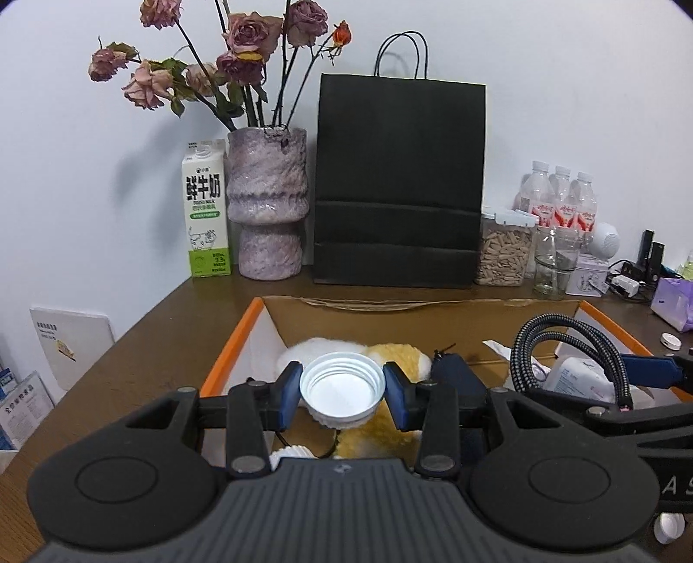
Q: What's the range from the camera to pixel x=201, y=74 in centimetres?
A: 39.2
Q: At what distance from the camera does pixel x=481, y=226 appear in centimetres?
A: 47.9
Q: What depth would a depth sensor at the camera report for pixel x=380, y=184 in centimetres?
A: 45.8
Q: Check whether the distance from the camera to pixel x=92, y=280 is below 30 cm. Reply YES or NO.
A: NO
Q: which is nearer, pixel x=434, y=143 or pixel x=398, y=347
A: pixel x=398, y=347
Q: Quick one: depth of pixel x=178, y=406 in centimetres?
A: 8.5
Q: Report the point-to-point distance between pixel x=398, y=347 and pixel x=481, y=226. I need it in centimetres.
A: 34.1
Q: Determine the distance from pixel x=178, y=406 to pixel x=380, y=184. I need it in centimetres.
A: 43.1
